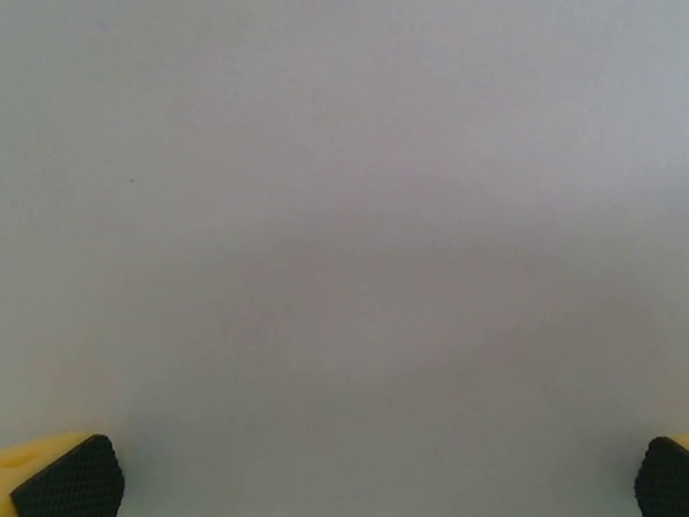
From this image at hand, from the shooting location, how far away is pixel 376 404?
0.091 metres

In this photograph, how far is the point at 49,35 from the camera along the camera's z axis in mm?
89

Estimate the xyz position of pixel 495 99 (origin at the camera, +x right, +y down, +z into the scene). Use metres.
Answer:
(0.024, -0.025, 0.085)

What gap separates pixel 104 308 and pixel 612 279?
0.084 m

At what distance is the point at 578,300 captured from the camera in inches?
3.42

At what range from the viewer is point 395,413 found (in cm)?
9.0

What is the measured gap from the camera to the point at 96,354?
9.3 centimetres

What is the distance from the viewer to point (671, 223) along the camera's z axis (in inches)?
3.35

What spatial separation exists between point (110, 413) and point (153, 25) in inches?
2.53

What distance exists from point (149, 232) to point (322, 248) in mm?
29

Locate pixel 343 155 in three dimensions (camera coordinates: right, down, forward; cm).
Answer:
(0.0, -1.6, 8.8)

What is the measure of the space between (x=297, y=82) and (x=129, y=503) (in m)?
0.076

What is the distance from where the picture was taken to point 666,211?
0.085 metres

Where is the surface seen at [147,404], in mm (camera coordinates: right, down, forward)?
(-33, 24, 93)

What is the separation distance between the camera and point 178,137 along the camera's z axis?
0.089 metres

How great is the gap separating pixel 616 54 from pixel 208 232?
0.071m

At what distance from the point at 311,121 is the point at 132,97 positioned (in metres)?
0.029

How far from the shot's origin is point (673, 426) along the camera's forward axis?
3.45 inches
